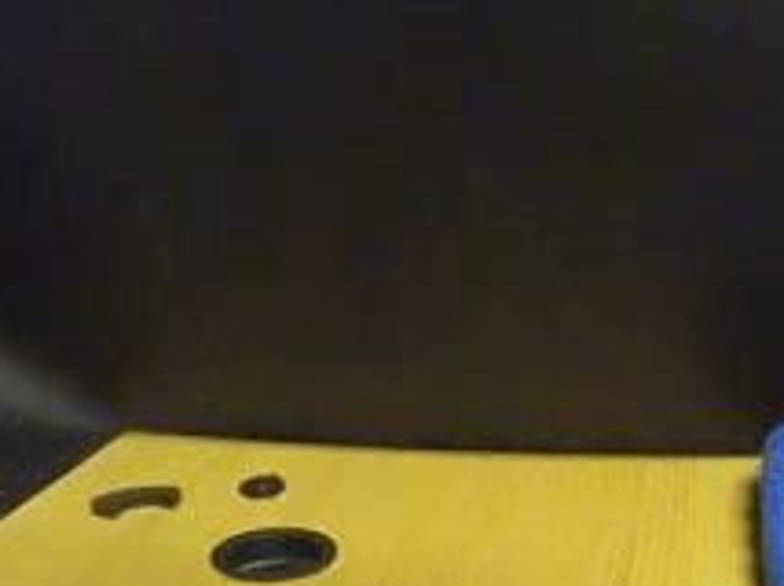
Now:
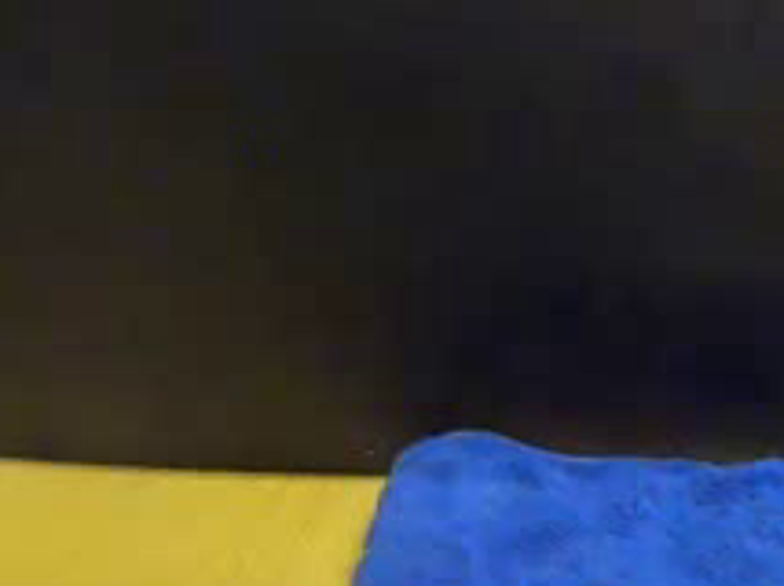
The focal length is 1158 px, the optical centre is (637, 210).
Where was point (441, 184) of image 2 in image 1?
out of view
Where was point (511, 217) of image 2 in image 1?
out of view
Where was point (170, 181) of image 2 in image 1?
[584, 186]
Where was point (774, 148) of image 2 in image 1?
out of view
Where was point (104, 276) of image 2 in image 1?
[505, 273]
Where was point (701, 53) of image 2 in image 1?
out of view
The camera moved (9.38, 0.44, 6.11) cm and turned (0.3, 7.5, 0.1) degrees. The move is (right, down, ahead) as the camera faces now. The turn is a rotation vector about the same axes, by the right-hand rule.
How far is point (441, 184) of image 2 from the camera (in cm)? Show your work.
In image 1: out of view, so can't triangulate
Depth ~ 43.2 cm
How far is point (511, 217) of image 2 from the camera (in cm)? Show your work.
In image 1: out of view, so can't triangulate
Depth ~ 43.9 cm
